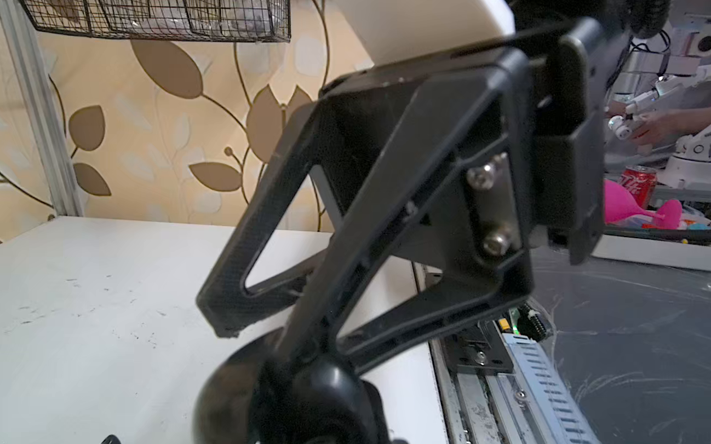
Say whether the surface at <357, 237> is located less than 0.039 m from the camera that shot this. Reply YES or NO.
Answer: NO.
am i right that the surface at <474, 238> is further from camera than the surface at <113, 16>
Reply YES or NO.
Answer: NO.
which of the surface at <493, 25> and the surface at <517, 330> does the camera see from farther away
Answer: Checking the surface at <493, 25> against the surface at <517, 330>, the farther from the camera turns out to be the surface at <517, 330>.
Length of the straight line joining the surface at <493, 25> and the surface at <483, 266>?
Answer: The surface at <483, 266> lies at a distance from the surface at <493, 25> of about 0.062 m.
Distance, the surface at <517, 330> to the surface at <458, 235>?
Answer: Taking depth into account, the surface at <517, 330> and the surface at <458, 235> are 0.419 m apart.
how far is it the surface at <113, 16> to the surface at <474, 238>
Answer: The real-world distance between the surface at <113, 16> and the surface at <474, 238> is approximately 0.749 m.
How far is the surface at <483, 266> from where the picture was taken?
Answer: The depth of the surface at <483, 266> is 0.106 m.
